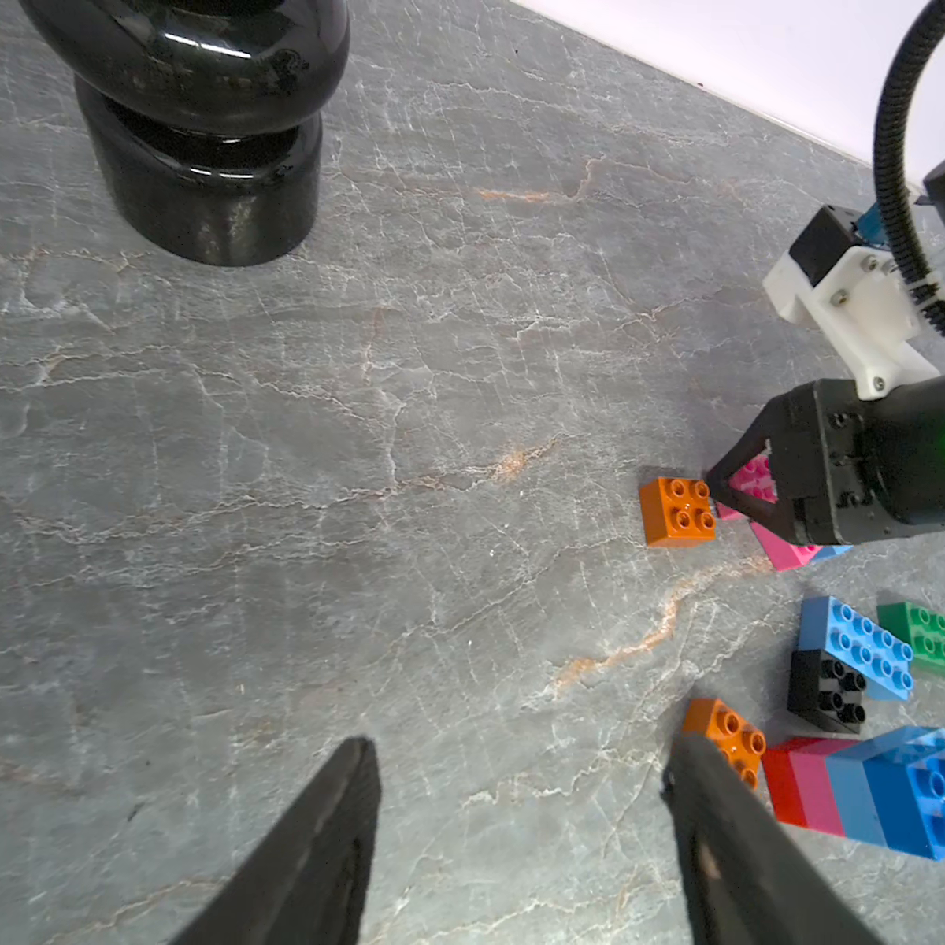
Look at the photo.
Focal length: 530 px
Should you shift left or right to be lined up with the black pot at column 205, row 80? Left
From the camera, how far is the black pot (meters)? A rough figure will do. Approximately 0.18 meters
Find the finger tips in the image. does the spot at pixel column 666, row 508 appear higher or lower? Higher
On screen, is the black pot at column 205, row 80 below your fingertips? No
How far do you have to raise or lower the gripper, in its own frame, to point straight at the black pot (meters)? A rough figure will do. Up: 0.12 meters
